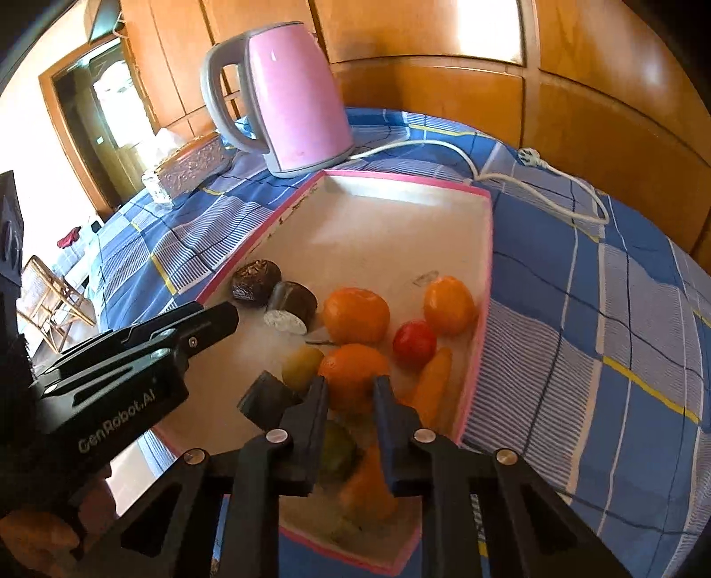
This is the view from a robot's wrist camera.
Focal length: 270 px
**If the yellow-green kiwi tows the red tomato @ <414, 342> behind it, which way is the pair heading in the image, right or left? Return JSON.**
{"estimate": "left"}

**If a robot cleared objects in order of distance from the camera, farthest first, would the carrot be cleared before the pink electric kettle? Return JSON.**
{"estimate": "no"}

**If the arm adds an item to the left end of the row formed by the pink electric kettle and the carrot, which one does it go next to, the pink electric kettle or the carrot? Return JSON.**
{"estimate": "the pink electric kettle"}

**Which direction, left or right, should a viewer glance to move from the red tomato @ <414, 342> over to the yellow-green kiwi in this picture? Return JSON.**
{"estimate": "left"}

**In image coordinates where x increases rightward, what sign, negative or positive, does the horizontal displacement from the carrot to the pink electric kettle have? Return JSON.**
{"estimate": "negative"}

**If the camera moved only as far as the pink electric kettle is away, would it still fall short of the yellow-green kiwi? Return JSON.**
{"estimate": "no"}

